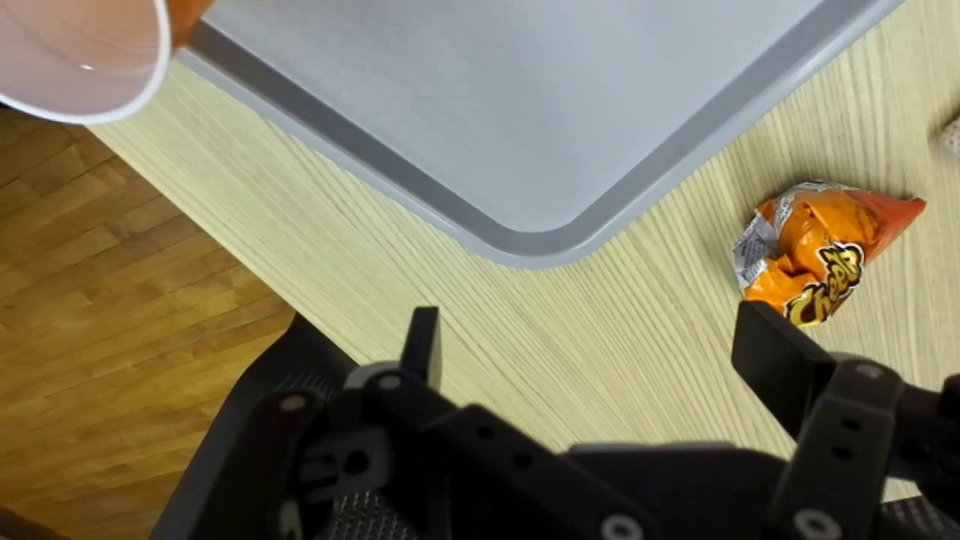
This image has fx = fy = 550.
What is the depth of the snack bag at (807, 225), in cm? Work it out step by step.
True size ≈ 5.9 cm
Opposite edges: (776, 198), (862, 273)
Size in pixels = sqrt((862 - 776)^2 + (273 - 198)^2) = 114 px
Depth = focal length * true size / size in pixels = 550 * 5.9 / 114 = 28.5 cm
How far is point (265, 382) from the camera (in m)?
0.658
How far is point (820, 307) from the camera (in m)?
0.315
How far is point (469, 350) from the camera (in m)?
0.450
